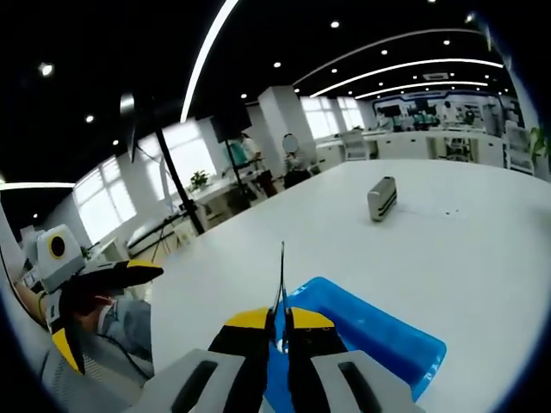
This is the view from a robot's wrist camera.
### Which of the surface at (321, 356) and the container at (370, 330) is the camera farther from?
The container at (370, 330) is deeper.

### what's the real distance the surface at (195, 151) to the surface at (130, 247)
It's about 384.9 centimetres.

### I'd like the distance from the camera to the surface at (195, 151).
Estimated at 368.3 centimetres.

### I want to know how far the surface at (130, 247) is from the camera.
Roughly 51.6 centimetres from the viewpoint.

### Measured from the camera, is the surface at (355, 115) farther than the surface at (240, 150)?
yep

### Need depth of the surface at (206, 170) from the camera.
Close to 390.6 centimetres.

### Depth reading at the surface at (274, 274)?
The depth is 31.1 centimetres.

